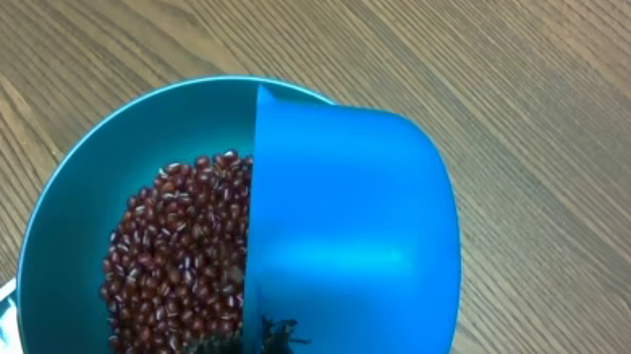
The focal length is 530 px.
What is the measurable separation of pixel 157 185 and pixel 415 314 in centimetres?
18.1

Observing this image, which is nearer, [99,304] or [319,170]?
[319,170]

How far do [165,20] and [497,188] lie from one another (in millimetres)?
234

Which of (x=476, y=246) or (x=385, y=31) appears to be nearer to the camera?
(x=476, y=246)

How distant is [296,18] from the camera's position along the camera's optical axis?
343mm

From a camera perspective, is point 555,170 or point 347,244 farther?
point 555,170

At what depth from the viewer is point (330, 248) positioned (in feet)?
0.342

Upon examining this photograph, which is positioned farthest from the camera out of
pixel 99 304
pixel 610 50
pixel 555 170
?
pixel 610 50

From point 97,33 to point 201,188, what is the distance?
0.479ft

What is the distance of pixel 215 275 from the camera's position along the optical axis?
0.810 ft

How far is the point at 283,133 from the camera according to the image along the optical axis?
0.371 feet

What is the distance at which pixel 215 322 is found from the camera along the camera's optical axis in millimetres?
244

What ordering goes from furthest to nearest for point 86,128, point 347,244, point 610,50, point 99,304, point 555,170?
1. point 610,50
2. point 555,170
3. point 86,128
4. point 99,304
5. point 347,244

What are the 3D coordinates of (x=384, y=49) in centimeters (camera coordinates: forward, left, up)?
(34.5, -4.3, 8.3)

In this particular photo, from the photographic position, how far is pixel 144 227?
252 mm

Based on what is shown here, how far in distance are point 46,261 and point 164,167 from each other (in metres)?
0.073

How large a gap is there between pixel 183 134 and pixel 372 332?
16.9cm

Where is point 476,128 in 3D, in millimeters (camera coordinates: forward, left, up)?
(340, -99, 30)

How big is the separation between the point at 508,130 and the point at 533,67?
47mm

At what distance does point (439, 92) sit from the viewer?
342 mm

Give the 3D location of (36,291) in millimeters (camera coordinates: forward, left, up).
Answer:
(203, 114, -47)

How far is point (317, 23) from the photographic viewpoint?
0.344 metres

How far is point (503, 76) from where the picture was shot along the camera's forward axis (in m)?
0.350
